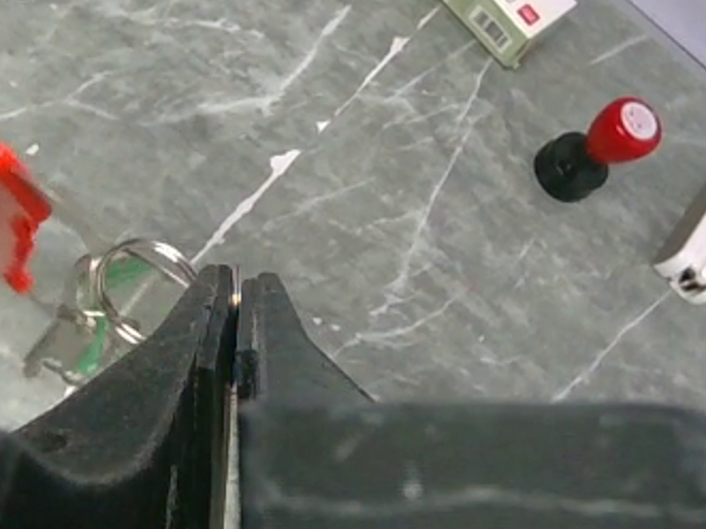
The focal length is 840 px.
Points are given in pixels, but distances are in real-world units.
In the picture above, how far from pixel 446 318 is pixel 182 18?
0.23 m

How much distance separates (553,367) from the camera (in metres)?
0.50

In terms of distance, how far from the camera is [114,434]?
0.08m

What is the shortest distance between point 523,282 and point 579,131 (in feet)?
0.33

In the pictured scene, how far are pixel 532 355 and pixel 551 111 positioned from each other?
0.17 metres

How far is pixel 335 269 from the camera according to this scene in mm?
463

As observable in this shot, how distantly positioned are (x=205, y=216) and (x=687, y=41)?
0.40 m

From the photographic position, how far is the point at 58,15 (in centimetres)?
44.4

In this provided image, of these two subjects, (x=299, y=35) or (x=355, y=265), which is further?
(x=299, y=35)

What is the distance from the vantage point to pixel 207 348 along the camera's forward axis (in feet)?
0.34

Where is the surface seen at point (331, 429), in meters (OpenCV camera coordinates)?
(-0.001, 0.007, 0.035)

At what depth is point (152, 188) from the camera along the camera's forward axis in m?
0.44

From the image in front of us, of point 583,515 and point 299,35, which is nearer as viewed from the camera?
point 583,515

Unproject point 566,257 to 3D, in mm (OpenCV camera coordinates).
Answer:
(128, -6, 523)

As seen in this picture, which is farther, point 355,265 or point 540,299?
point 540,299

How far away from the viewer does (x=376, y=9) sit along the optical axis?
1.733ft

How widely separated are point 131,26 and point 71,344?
18.5 centimetres

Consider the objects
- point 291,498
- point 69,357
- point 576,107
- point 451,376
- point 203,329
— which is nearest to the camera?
point 291,498

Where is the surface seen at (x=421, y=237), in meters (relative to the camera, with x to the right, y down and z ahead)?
(0.038, -0.016, 0.489)

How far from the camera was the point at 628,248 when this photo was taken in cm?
54.3

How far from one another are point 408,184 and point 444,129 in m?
0.05

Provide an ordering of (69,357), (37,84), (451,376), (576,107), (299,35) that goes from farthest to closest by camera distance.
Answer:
1. (576,107)
2. (299,35)
3. (451,376)
4. (37,84)
5. (69,357)

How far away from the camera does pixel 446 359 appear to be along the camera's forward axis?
472 mm
